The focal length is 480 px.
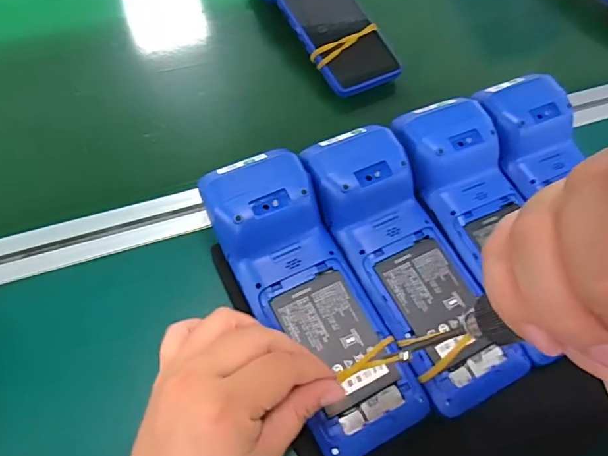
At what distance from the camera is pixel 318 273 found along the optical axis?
1.171 feet

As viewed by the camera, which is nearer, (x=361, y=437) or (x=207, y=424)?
(x=207, y=424)

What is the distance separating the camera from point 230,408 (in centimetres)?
23.3

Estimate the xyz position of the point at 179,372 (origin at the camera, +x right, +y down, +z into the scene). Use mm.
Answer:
(-65, 75, 248)

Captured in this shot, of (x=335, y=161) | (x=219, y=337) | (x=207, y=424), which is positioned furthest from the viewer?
(x=335, y=161)

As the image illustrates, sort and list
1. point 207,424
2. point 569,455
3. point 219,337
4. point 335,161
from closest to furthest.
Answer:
1. point 207,424
2. point 219,337
3. point 569,455
4. point 335,161

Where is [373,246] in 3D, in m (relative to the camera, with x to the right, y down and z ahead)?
(0.054, 0.015, 0.371)

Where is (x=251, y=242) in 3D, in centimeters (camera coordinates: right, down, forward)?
(-3.9, 1.0, 34.9)

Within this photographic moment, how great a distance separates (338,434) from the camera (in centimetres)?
30.7

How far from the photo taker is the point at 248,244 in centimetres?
35.0

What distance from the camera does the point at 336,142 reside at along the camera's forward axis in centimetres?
38.6

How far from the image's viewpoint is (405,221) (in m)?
0.382

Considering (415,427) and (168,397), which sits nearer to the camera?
(168,397)

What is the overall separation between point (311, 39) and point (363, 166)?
0.637ft

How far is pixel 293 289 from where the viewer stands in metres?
0.348

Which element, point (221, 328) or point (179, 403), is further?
point (221, 328)

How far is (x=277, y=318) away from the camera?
0.337 metres

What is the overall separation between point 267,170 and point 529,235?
0.791 feet

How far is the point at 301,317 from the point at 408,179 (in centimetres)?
14.0

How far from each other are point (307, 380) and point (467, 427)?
0.427ft

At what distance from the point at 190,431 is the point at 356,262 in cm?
18.2

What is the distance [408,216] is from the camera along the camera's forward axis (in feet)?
1.265

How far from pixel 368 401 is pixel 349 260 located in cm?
10.4
